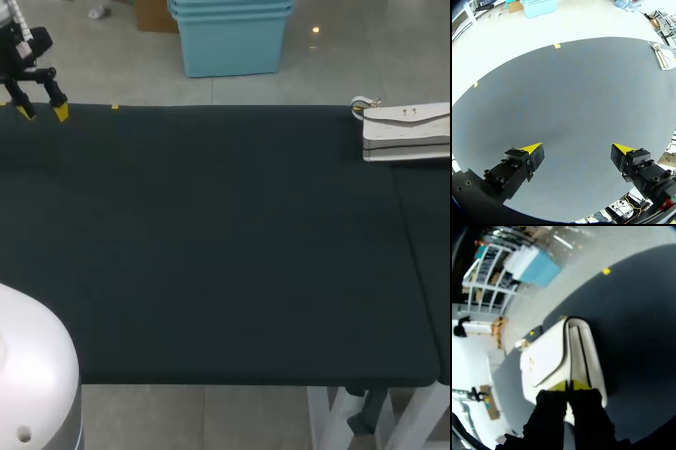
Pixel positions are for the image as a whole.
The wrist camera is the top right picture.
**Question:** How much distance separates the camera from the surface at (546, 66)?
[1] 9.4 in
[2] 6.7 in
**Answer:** [1]

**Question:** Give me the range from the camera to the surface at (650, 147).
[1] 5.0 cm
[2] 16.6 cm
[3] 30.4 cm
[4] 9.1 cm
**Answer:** [3]

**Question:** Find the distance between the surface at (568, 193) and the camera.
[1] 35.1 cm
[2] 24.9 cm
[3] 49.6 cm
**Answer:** [2]

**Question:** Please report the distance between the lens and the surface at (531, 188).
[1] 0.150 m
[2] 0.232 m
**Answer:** [2]

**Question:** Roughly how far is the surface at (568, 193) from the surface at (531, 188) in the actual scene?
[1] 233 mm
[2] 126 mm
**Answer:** [2]

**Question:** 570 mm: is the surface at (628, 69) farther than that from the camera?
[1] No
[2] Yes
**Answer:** [1]

